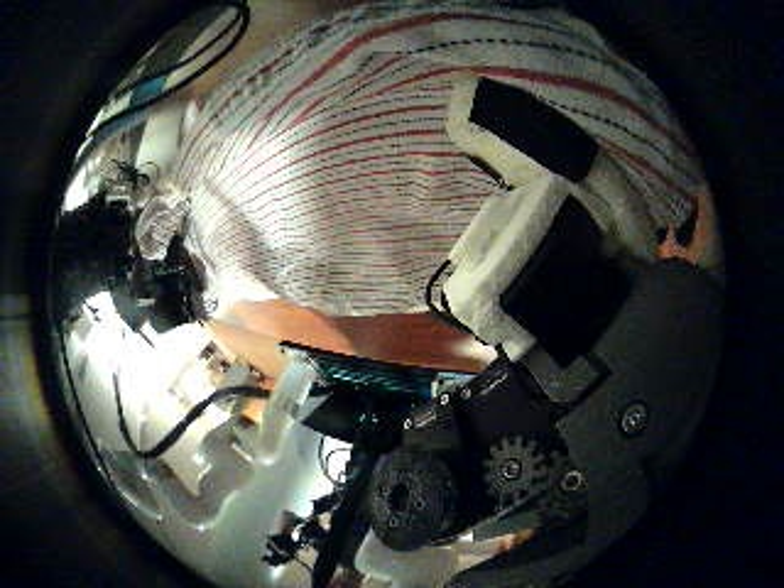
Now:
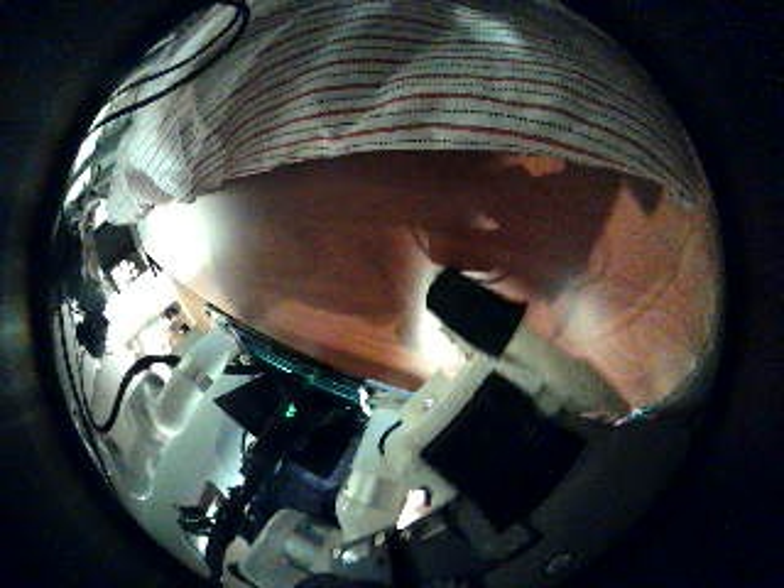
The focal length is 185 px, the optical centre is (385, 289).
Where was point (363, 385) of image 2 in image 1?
[436, 379]
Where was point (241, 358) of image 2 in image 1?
[319, 382]
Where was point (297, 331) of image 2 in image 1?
[411, 352]
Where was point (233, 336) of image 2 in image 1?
[313, 365]
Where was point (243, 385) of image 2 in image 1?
[321, 404]
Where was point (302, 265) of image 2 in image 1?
[426, 320]
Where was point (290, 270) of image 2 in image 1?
[416, 323]
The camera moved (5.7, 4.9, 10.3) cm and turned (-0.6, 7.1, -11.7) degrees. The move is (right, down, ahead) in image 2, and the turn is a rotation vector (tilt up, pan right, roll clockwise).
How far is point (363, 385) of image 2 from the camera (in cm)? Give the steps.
In image 1: (436, 379)
Lens distortion: too large to triangulate
Depth ≈ 26.9 cm
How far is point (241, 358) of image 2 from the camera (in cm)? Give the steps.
In image 1: (319, 382)
Lens distortion: too large to triangulate
Depth ≈ 40.7 cm
